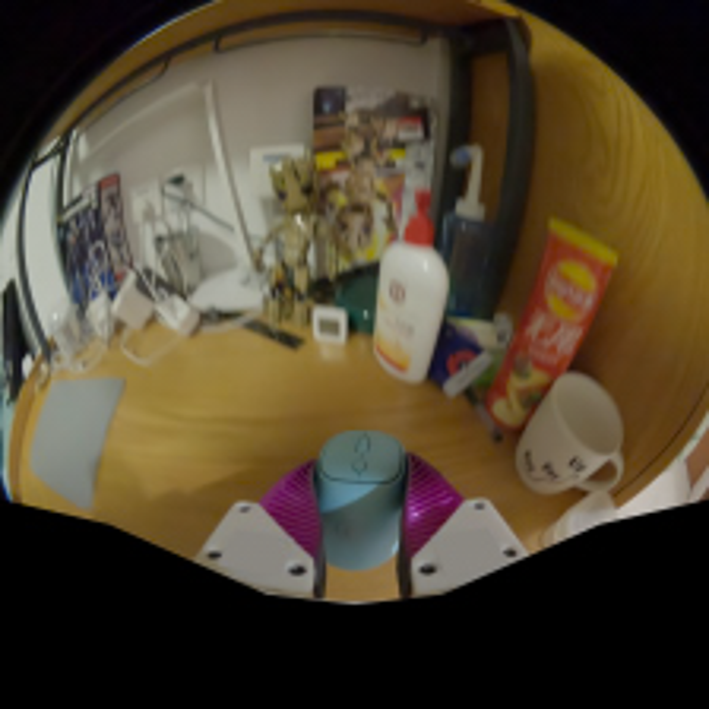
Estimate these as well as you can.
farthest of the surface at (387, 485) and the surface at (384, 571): the surface at (384, 571)
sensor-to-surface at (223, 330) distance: 37.9cm
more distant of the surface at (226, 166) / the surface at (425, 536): the surface at (226, 166)
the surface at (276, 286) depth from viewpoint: 37.4cm
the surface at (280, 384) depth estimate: 30.7cm
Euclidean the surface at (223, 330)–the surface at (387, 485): 35.2cm
